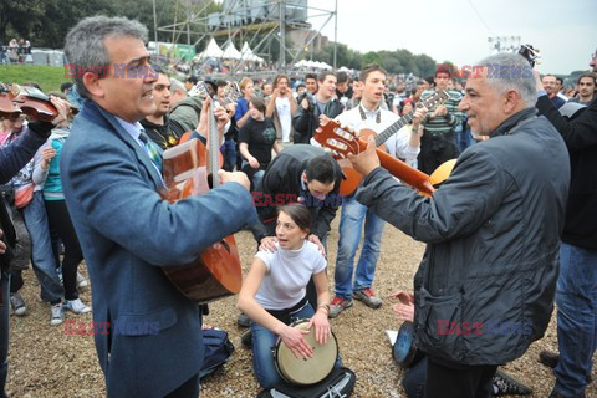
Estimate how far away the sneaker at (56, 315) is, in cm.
405.5
